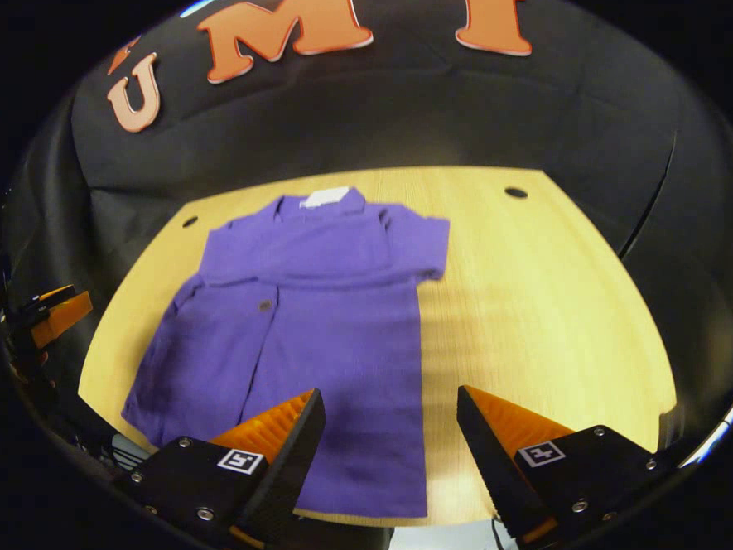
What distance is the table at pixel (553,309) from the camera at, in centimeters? About 28.2 centimeters from the camera.
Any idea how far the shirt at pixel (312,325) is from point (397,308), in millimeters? My estimate is 104 millimeters.
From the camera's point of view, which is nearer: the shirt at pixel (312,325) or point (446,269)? The shirt at pixel (312,325), I think.
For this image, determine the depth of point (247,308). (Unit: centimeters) 33.6 centimeters or so.
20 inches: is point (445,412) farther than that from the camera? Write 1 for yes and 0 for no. 0
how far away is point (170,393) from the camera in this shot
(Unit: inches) 9.7 inches.
